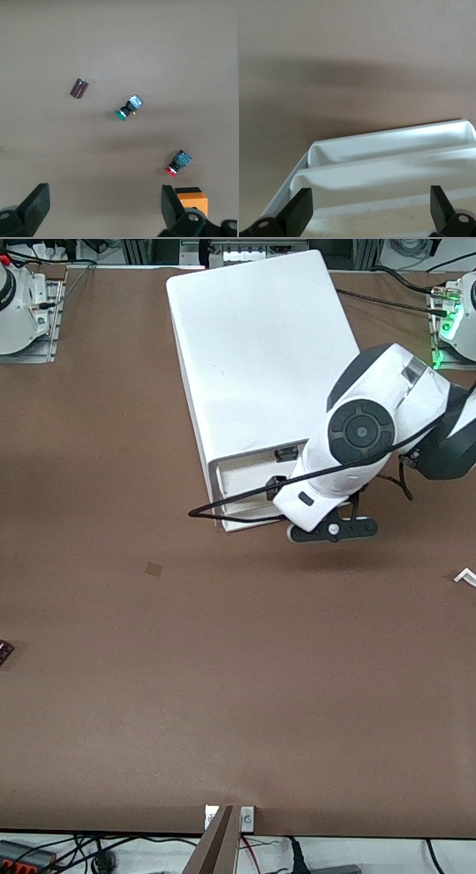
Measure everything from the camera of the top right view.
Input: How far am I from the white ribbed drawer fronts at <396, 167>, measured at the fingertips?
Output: The white ribbed drawer fronts at <396, 167> is located 9.2 cm from the end effector's fingertips.
